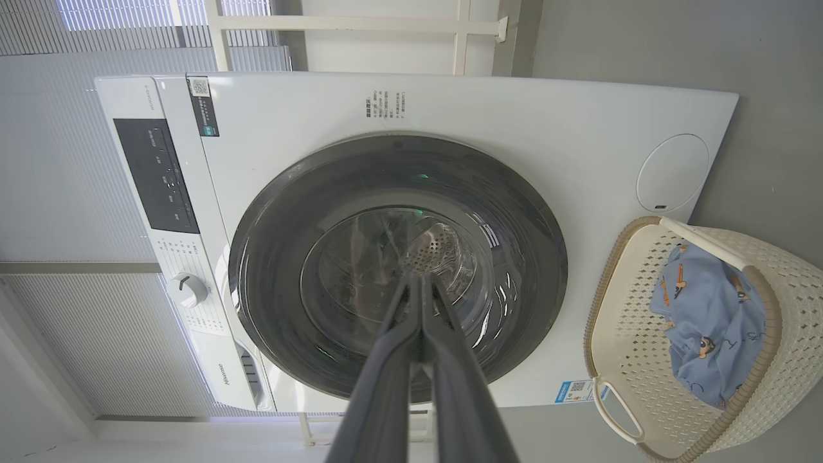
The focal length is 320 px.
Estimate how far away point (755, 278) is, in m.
0.262
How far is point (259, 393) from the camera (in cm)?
56.8
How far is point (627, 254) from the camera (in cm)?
43.7
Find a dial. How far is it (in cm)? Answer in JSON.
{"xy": [187, 289], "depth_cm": 44.8}
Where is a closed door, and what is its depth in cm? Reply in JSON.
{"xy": [271, 211], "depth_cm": 37.6}
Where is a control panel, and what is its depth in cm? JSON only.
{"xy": [154, 173], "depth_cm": 39.0}
